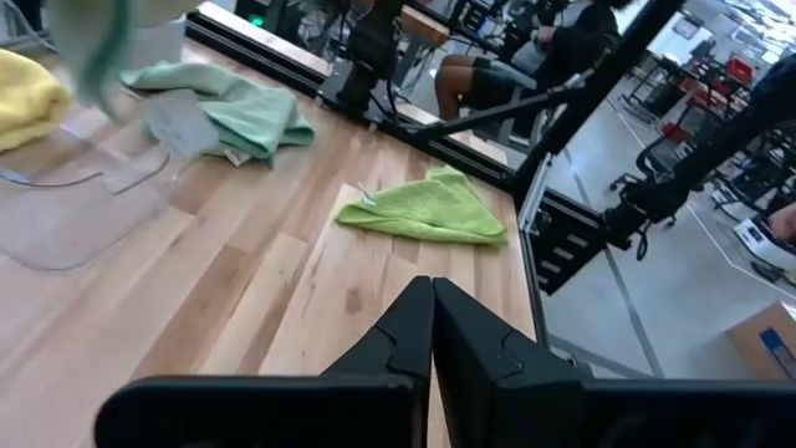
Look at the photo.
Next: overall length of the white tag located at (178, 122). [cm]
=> 8.8 centimetres
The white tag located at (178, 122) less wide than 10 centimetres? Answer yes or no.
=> yes
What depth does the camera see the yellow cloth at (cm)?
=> 39.7 centimetres
